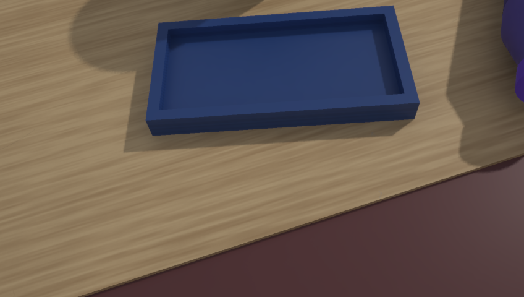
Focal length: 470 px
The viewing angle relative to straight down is 33 degrees.
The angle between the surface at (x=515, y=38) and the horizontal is 83 degrees.
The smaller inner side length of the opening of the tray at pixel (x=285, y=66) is 0.06 meters.
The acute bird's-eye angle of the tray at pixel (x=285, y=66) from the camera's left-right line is 2 degrees.
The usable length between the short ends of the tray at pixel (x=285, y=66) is 0.14 meters.
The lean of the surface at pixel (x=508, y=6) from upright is 12 degrees.
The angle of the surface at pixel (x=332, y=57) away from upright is 90 degrees.
